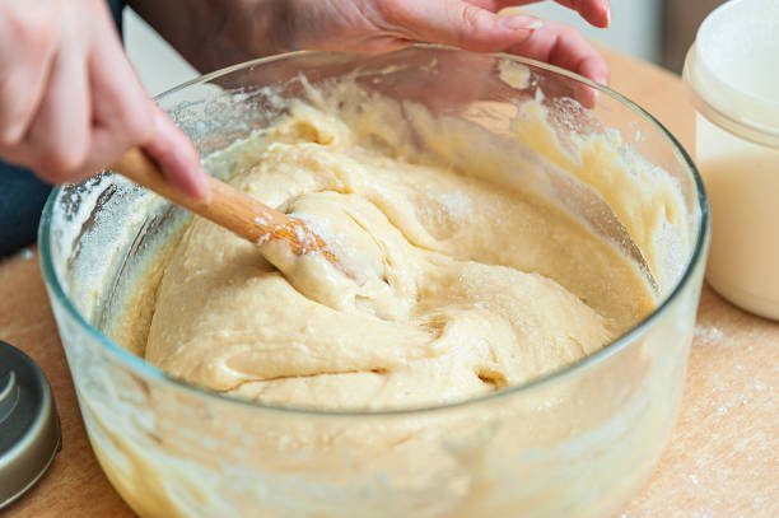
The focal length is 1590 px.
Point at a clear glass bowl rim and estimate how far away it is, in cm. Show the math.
Position in the image: (410, 411)
Edge pixels: (69, 309), (705, 238)
Size in the image = √((705 - 69)² + (309 - 238)²) = 640 px
True size ≈ 23.0 cm
Distance = focal length × true size / size in the image = 1590 × 23.0 / 640 = 57.1 cm
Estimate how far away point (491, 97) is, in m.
0.779
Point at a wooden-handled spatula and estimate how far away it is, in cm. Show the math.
Position in the image: (228, 209)
Edge pixels: (116, 163), (335, 257)
Size in the image = √((335 - 116)² + (257 - 163)²) = 238 px
True size ≈ 9.8 cm
Distance = focal length × true size / size in the image = 1590 × 9.8 / 238 = 65.5 cm
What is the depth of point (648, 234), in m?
0.726
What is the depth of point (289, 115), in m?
0.800
